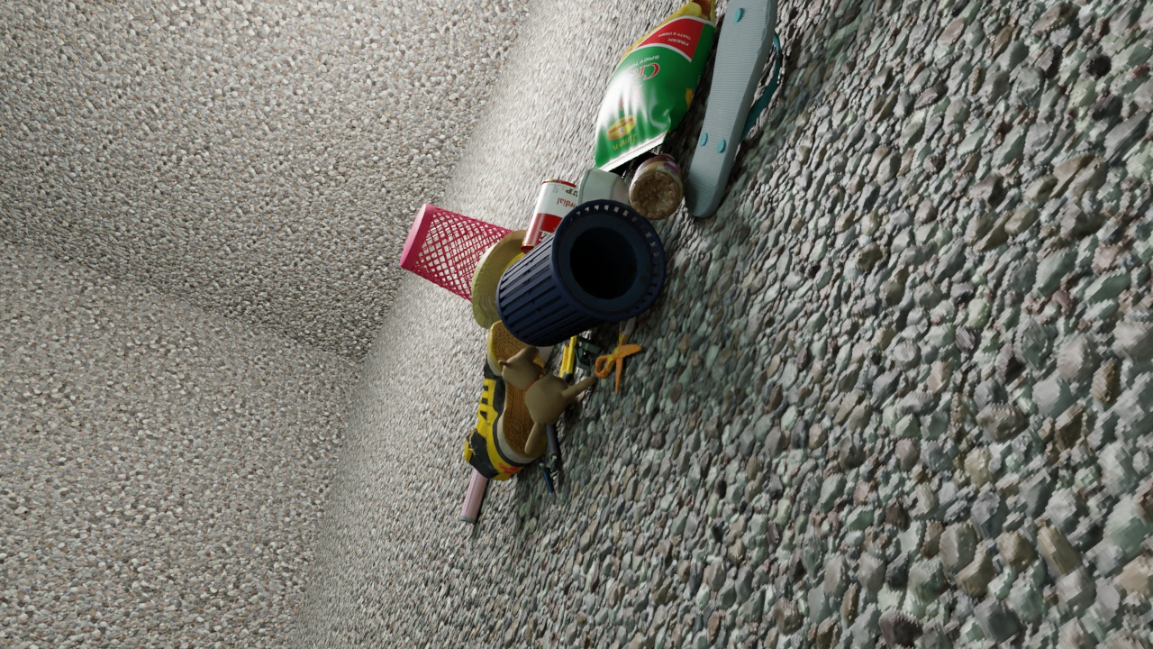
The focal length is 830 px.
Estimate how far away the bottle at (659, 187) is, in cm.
98.5
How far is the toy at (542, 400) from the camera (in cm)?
108.0
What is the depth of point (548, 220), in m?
1.290
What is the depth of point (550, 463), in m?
1.076
